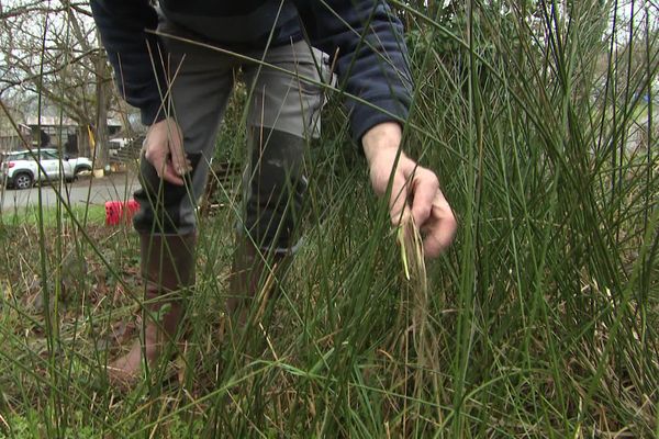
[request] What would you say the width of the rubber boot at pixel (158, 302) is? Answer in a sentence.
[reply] The rubber boot at pixel (158, 302) is roughly 0.09 meters across.
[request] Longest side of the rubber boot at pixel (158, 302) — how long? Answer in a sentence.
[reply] The longest side of the rubber boot at pixel (158, 302) is approximately 0.36 meters.
